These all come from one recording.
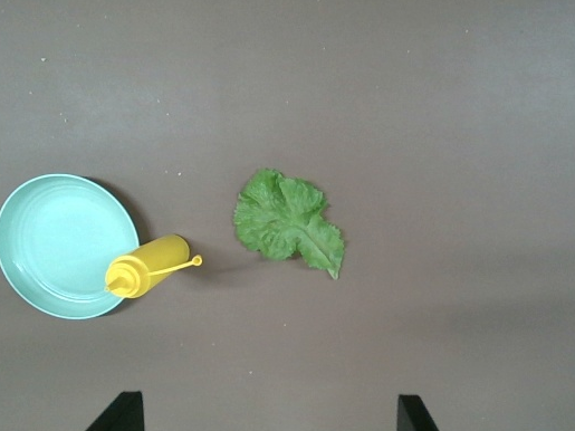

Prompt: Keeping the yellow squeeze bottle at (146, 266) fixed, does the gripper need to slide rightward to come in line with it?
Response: No.

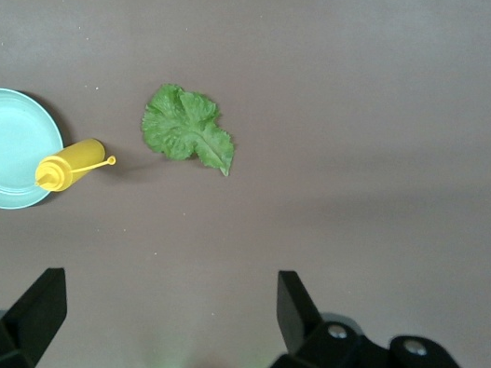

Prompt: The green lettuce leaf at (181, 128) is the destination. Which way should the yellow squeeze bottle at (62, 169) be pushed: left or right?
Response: Right.

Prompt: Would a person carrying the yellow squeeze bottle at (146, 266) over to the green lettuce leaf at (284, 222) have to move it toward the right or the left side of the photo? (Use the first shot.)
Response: Right.

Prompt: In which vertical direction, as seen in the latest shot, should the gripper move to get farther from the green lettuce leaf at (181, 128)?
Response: Down.

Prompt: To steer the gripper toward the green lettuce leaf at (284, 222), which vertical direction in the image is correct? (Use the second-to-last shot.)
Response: Up.

